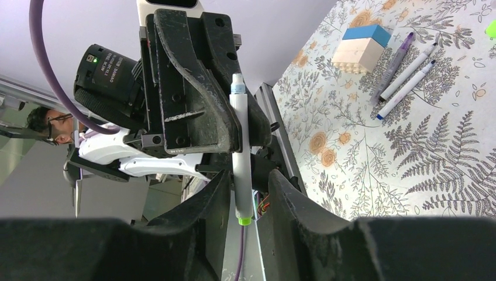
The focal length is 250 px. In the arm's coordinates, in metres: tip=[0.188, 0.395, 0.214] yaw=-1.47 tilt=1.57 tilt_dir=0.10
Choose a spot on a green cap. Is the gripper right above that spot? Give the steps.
Green cap: at (245, 222)
Where the gripper would land: (435, 239)
Gap right in the picture: about -0.007 m
Gap up in the picture: about -0.026 m (measured parallel to the ground, though from here the point appears above the landing spot)
Picture right, in the arm's axes = (cos(yaw), sin(yaw)) = (cos(-1.47), sin(-1.47)) = (0.101, -0.995)
Picture up, in the arm's axes = (-sin(yaw), cos(yaw)) = (0.995, 0.101)
Move = gap right * picture right + gap up * picture up = -0.007 * (0.101, -0.995) + (-0.026) * (0.995, 0.101) = (-0.027, 0.004) m
New position = tip + move = (0.188, 0.395) + (-0.027, 0.004) = (0.161, 0.399) m
Distance to move = sqrt((-0.027)^2 + 0.004^2) = 0.027 m
Lined up (within 0.02 m)? 0.027 >= 0.02, so no
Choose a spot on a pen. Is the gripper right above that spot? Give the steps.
Pen: at (420, 74)
Where the gripper would land: (435, 239)
Gap right in the picture: about 0.068 m (measured parallel to the ground, though from here the point appears left of the landing spot)
Gap up in the picture: about 0.170 m
Picture right, in the arm's axes = (cos(yaw), sin(yaw)) = (cos(-1.47), sin(-1.47)) = (0.101, -0.995)
Picture up, in the arm's axes = (-sin(yaw), cos(yaw)) = (0.995, 0.101)
Move = gap right * picture right + gap up * picture up = 0.068 * (0.101, -0.995) + 0.170 * (0.995, 0.101) = (0.176, -0.050) m
New position = tip + move = (0.188, 0.395) + (0.176, -0.050) = (0.364, 0.345) m
Distance to move = sqrt(0.176^2 + (-0.050)^2) = 0.183 m
Lined up (within 0.02 m)? 0.183 >= 0.02, so no
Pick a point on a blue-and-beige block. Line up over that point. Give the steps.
Blue-and-beige block: at (365, 39)
Where the gripper would land: (435, 239)
Gap right in the picture: about 0.045 m (measured parallel to the ground, though from here the point appears left of the landing spot)
Gap up in the picture: about 0.262 m
Picture right, in the arm's axes = (cos(yaw), sin(yaw)) = (cos(-1.47), sin(-1.47)) = (0.101, -0.995)
Picture up, in the arm's axes = (-sin(yaw), cos(yaw)) = (0.995, 0.101)
Move = gap right * picture right + gap up * picture up = 0.045 * (0.101, -0.995) + 0.262 * (0.995, 0.101) = (0.265, -0.018) m
New position = tip + move = (0.188, 0.395) + (0.265, -0.018) = (0.453, 0.377) m
Distance to move = sqrt(0.265^2 + (-0.018)^2) = 0.266 m
Lined up to begin with (within 0.02 m)? 0.266 >= 0.02, so no
